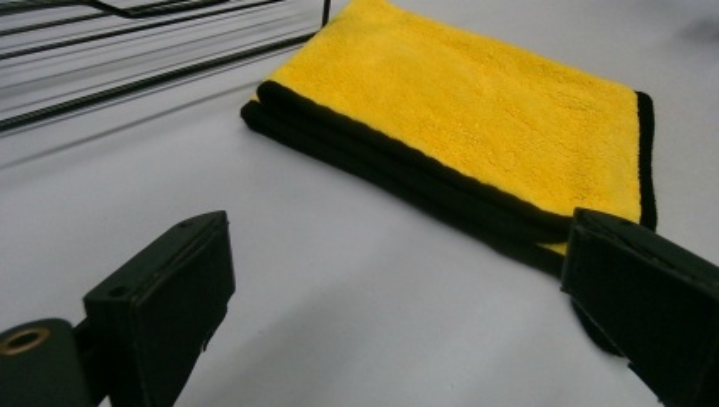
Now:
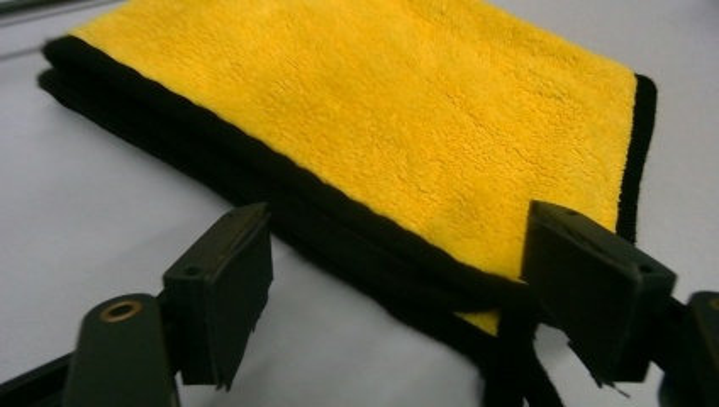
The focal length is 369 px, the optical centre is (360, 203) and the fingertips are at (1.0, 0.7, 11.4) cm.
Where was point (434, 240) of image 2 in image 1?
[523, 198]
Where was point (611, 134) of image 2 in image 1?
[625, 131]
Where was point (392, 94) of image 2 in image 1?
[471, 111]
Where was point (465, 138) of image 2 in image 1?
[526, 137]
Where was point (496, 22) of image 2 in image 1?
[529, 61]
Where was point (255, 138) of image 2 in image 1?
[395, 139]
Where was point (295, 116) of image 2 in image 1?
[413, 126]
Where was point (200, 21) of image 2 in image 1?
[335, 69]
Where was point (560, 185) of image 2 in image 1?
[597, 163]
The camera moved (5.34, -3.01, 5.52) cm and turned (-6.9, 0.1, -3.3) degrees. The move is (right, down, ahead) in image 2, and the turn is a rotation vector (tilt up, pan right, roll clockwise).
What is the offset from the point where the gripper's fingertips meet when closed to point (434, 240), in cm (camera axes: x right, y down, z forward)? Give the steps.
In image 1: (523, 198)
Lens distortion: small
Corrected for the turn = (523, 198) rotated by (6.9, -0.1, 3.3) degrees = (525, 163)
Disparity in x = 525 − 434 = 91 px
Pixels from centre = 525 − 360 = 165 px
Depth = (focal length × move right − pixels from centre × move ahead) / disparity = (369 × 5.34 − 165 × 5.52) / 91 = (1970.46 − 910.8) / 91 = 1059.66 / 91 = 11.6 cm
Right of the camera = (x − centre x) × depth / focal length = (434 − 360) × 11.6 / 369 = 2.3 cm
Down from the camera = (y − centre y) × depth / focal length = (240 − 203) × 11.6 / 369 = 1.2 cm
Offset = (right, down, depth) − fingertips = (2.3, 1.2, 11.6) − (1.0, 0.7, 11.4) = (1.3, 0.5, 0.2) cm
Between the fingers? yes
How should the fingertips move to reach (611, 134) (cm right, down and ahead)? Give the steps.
In image 1: (625, 131)
Lens distortion: small
Corrected for the turn = (625, 131) rotated by (6.9, -0.1, 3.3) degrees = (637, 100)
Disparity in y = 100 − 134 = -34 px
Pixels from centre = 100 − 203 = -103 px
Depth = (focal length × move down − pixels from centre × move ahead) / disparity = (369 × (-3.01) − (-103) × 5.52) / (-34) = (-1110.69 − (-568.56)) / (-34) = -542.13 / (-34) = 15.9 cm
Right of the camera = (x − centre x) × depth / focal length = (611 − 360) × 15.9 / 369 = 10.8 cm
Down from the camera = (y − centre y) × depth / focal length = (134 − 203) × 15.9 / 369 = -3.0 cm
Offset = (right, down, depth) − fingertips = (10.8, -3.0, 15.9) − (1.0, 0.7, 11.4) = (9.8, -3.7, 4.5) cm
Between the fingers? no
